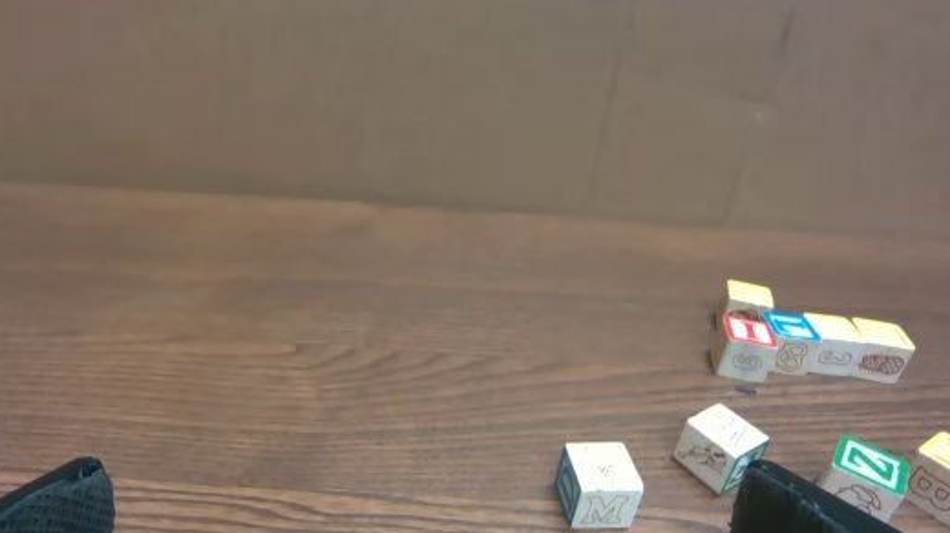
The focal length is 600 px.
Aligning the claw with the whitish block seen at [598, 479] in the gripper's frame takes 0.09 metres right and 0.13 metres down.
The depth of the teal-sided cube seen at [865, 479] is 0.29 metres.
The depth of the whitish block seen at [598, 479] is 0.28 metres.
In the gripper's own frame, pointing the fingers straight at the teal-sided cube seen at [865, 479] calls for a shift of 0.22 metres right and 0.14 metres down.
